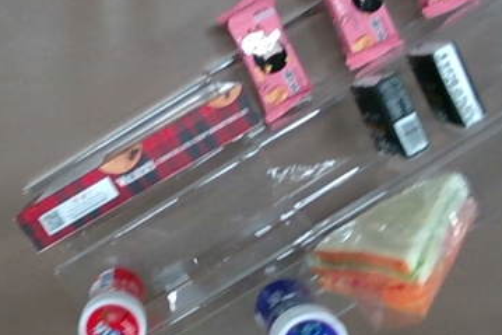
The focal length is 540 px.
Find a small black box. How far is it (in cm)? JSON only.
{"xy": [395, 126], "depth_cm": 45.8}
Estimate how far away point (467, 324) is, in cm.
64.2
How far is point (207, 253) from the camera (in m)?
0.61
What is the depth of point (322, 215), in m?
0.61
